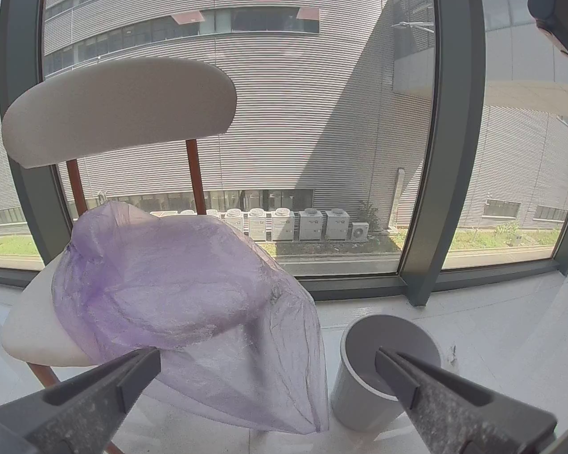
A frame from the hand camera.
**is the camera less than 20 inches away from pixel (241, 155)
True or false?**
false

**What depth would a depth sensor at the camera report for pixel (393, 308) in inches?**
33.3 inches

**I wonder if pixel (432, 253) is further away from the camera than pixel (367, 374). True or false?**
true

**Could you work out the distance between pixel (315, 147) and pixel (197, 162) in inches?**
15.4 inches

